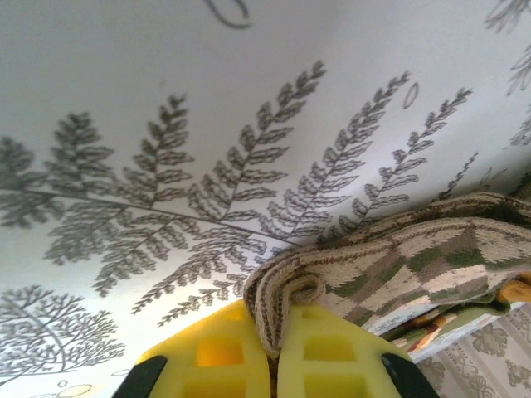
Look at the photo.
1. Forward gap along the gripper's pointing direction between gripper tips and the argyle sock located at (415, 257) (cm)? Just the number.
1.0
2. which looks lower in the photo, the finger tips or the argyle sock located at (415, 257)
the finger tips
